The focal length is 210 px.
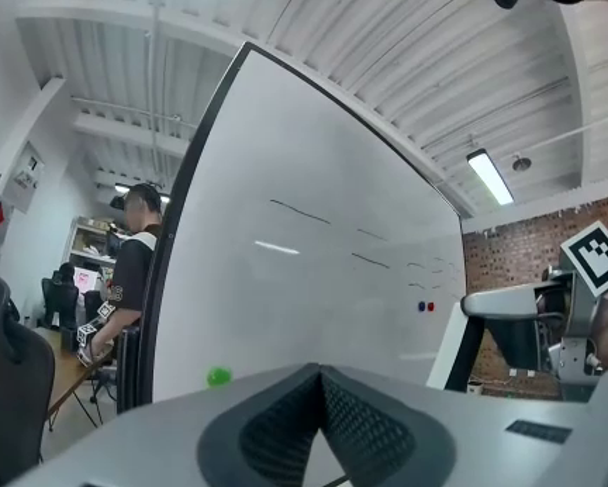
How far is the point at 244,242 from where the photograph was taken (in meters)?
0.310

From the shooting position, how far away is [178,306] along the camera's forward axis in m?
0.241

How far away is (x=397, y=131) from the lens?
1993mm

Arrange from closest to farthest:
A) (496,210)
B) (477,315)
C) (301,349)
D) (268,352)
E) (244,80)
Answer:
(477,315), (268,352), (301,349), (244,80), (496,210)

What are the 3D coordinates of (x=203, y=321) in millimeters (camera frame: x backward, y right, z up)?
(-254, -132, -101)

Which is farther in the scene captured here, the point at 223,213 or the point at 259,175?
the point at 259,175

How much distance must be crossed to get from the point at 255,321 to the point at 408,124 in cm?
243.2

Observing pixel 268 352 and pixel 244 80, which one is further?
pixel 244 80

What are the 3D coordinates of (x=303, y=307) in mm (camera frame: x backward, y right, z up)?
(-344, -2, -107)

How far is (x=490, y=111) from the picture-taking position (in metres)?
1.458

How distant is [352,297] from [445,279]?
57.3 cm

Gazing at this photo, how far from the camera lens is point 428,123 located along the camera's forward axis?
6.070 feet

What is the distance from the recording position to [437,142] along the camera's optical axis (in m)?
2.076

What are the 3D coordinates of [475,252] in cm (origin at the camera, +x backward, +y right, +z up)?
(-298.2, 290.8, -12.8)

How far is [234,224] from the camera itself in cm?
30.7

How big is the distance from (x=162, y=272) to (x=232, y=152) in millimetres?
211

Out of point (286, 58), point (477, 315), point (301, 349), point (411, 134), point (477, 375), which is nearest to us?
point (477, 315)

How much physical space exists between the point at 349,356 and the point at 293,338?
14.1 cm

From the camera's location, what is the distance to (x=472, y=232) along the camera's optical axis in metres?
3.102

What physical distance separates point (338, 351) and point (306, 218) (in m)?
0.256

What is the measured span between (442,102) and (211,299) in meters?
2.390

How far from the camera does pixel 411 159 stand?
7.131ft

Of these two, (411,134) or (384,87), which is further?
(411,134)
